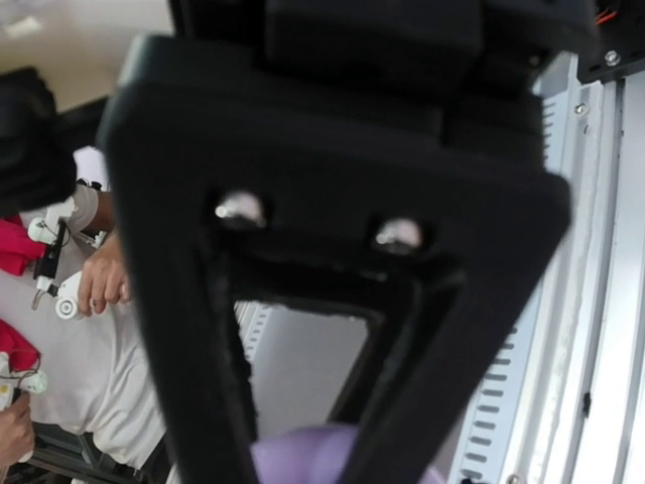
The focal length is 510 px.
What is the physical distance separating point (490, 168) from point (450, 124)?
10mm

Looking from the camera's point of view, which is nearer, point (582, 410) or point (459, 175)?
point (459, 175)

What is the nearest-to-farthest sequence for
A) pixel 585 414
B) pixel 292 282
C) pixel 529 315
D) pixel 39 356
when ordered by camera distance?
pixel 292 282
pixel 585 414
pixel 529 315
pixel 39 356

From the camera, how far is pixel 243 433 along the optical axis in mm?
70

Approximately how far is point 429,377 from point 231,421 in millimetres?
28

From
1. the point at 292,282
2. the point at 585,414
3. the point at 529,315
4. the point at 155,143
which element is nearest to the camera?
the point at 155,143

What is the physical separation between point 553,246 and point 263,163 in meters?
0.039

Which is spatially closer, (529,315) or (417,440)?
(417,440)

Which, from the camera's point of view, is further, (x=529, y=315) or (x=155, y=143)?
(x=529, y=315)

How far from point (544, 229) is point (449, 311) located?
0.016 meters

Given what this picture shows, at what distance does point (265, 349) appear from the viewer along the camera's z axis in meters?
0.599

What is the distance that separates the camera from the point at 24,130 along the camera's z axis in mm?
95

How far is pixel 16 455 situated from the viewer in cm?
74.2

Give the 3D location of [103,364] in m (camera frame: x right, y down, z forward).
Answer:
(-0.374, 0.213, 0.847)

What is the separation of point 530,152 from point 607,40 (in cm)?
37.5

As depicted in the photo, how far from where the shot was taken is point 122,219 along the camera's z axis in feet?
0.209

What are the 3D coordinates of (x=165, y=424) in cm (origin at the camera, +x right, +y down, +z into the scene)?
(-2.1, 2.5, 6.8)

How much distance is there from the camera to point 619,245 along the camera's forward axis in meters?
0.292

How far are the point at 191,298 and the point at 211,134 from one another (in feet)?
0.069

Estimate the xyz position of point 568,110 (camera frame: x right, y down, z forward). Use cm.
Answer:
(19.9, -10.4, 37.6)

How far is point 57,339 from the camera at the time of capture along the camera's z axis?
796 mm

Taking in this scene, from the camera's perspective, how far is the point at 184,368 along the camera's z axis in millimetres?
66

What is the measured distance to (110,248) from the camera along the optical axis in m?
0.707
